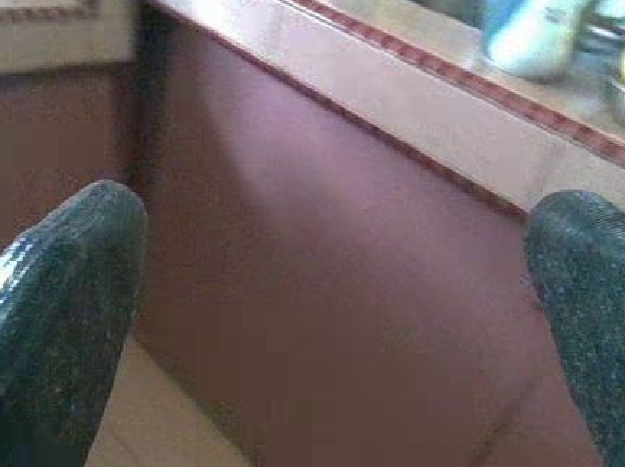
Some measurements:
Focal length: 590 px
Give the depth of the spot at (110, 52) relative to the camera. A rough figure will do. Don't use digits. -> seventy-three centimetres
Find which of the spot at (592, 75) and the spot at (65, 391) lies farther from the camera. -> the spot at (592, 75)
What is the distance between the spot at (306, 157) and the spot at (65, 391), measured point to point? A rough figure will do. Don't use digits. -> fifty-nine centimetres
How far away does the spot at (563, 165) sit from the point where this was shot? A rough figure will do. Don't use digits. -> forty-one centimetres
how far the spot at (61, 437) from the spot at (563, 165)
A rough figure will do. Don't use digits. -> forty centimetres
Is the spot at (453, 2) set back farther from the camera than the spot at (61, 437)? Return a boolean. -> true
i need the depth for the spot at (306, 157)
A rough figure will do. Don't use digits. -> sixty-five centimetres
